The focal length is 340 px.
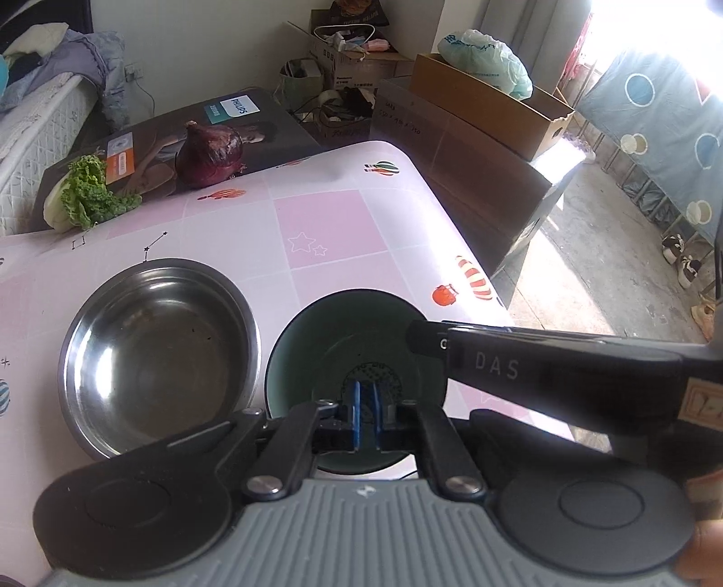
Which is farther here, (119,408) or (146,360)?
(146,360)

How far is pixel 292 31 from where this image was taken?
1123 mm

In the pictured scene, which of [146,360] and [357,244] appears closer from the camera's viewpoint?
[146,360]

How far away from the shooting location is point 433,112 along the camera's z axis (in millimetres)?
708

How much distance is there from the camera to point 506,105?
1.871ft

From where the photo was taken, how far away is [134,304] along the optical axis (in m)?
0.22

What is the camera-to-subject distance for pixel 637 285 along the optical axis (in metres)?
1.06

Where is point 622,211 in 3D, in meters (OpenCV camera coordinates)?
(1.374, -0.506, 1.356)

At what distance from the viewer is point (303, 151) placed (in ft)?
1.52

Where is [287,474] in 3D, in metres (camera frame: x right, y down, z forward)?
(-0.016, 0.035, 0.063)

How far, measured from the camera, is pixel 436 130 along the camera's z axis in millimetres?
733

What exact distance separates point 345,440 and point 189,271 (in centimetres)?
19.1

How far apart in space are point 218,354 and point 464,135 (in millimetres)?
712

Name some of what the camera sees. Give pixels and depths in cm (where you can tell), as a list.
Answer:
- lettuce leaf (86, 194): 29.1 cm
- dark box (235, 122)
- red onion (210, 154): 34.9 cm
- pink tablecloth (335, 221): 31.9 cm
- steel bowl (158, 357): 22.0 cm
- ceramic bowl (357, 343)

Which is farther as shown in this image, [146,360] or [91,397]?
[146,360]

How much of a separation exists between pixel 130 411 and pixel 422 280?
264 millimetres

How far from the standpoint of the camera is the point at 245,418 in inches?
3.43

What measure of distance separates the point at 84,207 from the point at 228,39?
51.75 inches
